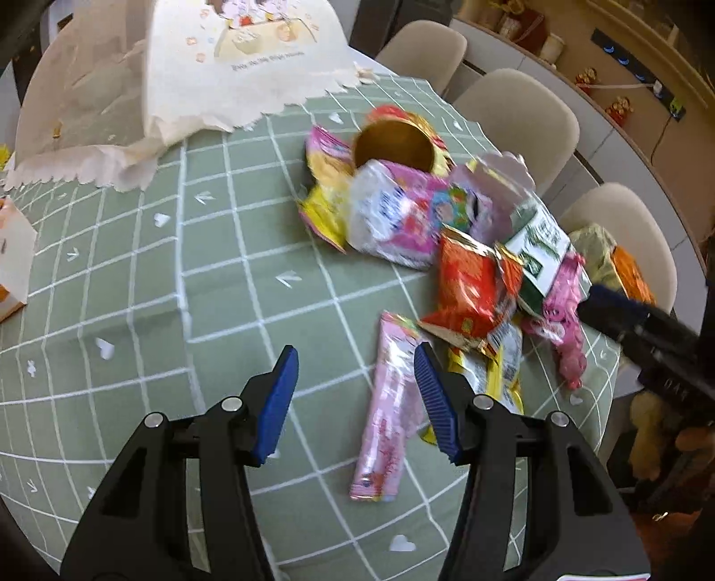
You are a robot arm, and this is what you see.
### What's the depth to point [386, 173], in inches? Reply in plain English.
The camera is separated from point [386, 173] by 6.8 inches.

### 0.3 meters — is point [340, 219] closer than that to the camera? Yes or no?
yes

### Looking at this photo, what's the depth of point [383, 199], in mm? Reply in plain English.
The range from the camera to point [383, 199] is 176 millimeters.

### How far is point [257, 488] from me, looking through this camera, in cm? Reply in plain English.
Along the camera's viewing axis, point [257, 488] is 11.5 centimeters out.

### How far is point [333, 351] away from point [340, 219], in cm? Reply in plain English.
In the real scene, point [333, 351] and point [340, 219] are separated by 8.5 centimeters, point to point.

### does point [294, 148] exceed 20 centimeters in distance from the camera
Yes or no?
yes

